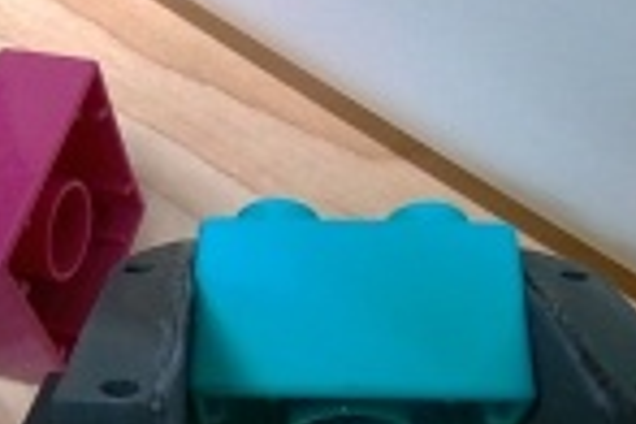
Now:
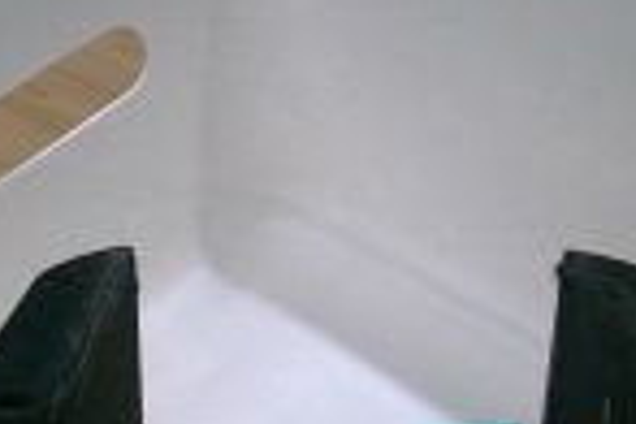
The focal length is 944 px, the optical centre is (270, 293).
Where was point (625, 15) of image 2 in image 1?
out of view
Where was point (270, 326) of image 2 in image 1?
out of view
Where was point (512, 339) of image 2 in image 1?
out of view
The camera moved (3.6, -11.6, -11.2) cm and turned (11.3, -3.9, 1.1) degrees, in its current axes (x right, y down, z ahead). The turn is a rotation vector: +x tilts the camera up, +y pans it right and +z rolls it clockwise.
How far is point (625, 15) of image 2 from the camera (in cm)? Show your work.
In image 1: out of view, so can't triangulate
Estimated depth ≈ 22.8 cm
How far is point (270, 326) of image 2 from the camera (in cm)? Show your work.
In image 1: out of view, so can't triangulate
Estimated depth ≈ 34.6 cm
